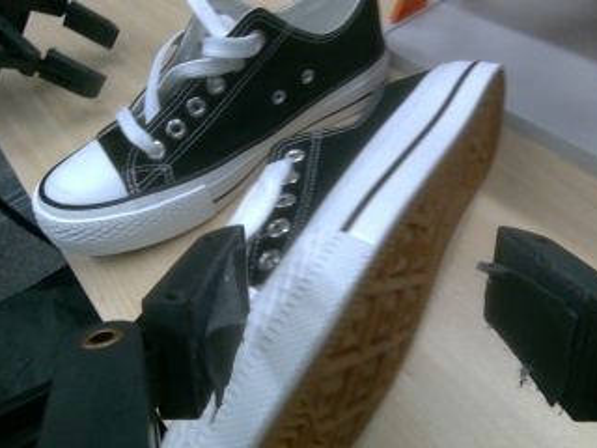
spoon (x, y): Not found.
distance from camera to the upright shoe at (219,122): 23.0cm.
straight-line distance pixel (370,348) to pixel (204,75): 16.0cm.
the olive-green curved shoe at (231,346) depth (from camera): Not in frame.
